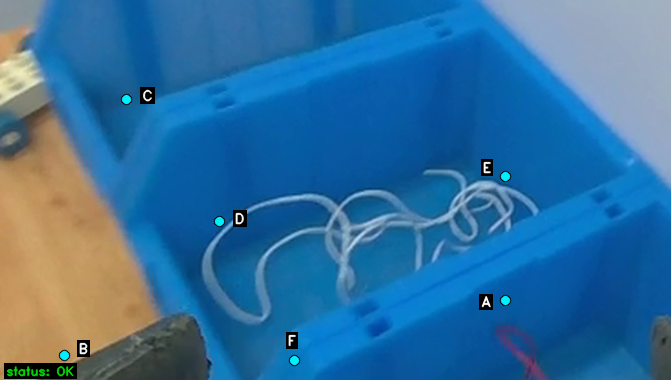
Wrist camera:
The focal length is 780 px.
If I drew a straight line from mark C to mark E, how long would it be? 27 cm
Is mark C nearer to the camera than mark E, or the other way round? mark E
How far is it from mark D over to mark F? 16 cm
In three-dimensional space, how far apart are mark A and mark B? 24 cm
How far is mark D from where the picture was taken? 47 cm
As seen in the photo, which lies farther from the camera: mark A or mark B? mark B
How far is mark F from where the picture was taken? 33 cm
